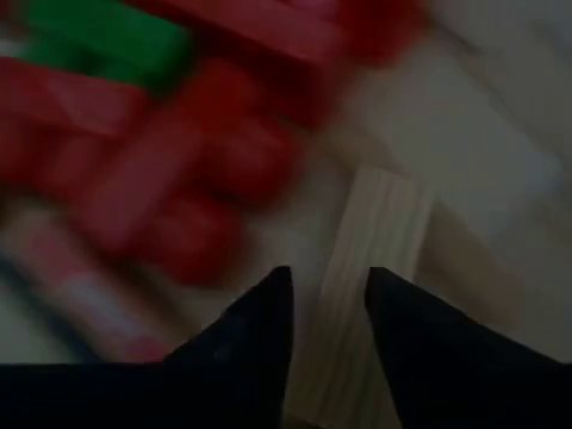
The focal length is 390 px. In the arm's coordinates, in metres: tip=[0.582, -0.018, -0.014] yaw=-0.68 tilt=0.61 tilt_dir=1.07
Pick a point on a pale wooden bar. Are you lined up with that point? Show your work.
Pale wooden bar: pixel (373, 227)
Going straight down, the gripper lands at: (335, 282)
Offset right in the image ~ 0.010 m
Offset up in the image ~ 0.015 m
Image right, in the arm's axes = (cos(yaw), sin(yaw)) = (cos(-0.68), sin(-0.68)) = (0.778, -0.629)
Image up, in the arm's axes = (-sin(yaw), cos(yaw)) = (0.629, 0.778)
Move = offset right * image right + offset up * image up = 0.010 * (0.778, -0.629) + 0.015 * (0.629, 0.778) = (0.017, 0.005) m
Goal = tip + move = (0.582, -0.018) + (0.017, 0.005) = (0.599, -0.013) m
Distance to move = sqrt(0.017**2 + 0.005**2) = 0.018 m
Lined up (within 0.02 m)? 0.018 < 0.02, so yes
